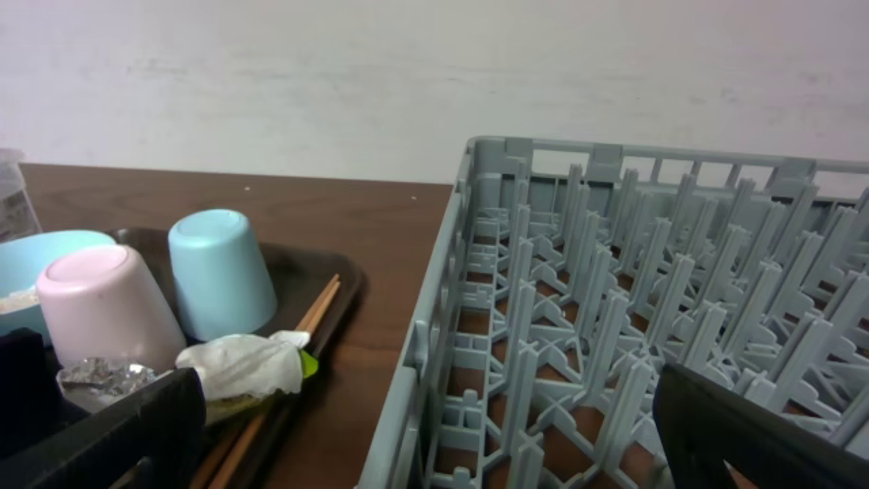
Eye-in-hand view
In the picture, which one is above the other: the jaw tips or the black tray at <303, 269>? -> The black tray at <303, 269> appears above the jaw tips in the picture.
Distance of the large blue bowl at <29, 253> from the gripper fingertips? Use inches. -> It measures 16.2 inches.
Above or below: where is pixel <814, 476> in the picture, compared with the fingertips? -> In the picture, pixel <814, 476> is below the fingertips.
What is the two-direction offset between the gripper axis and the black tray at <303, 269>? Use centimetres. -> To line the gripper up with the black tray at <303, 269> in its own frame, it should move 12.4 centimetres to the left and 12.8 centimetres down.
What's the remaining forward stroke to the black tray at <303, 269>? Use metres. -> 0.301 metres from the fingertips.
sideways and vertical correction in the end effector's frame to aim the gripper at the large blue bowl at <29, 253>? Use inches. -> Go 12.8 inches to the left and 3.2 inches down.
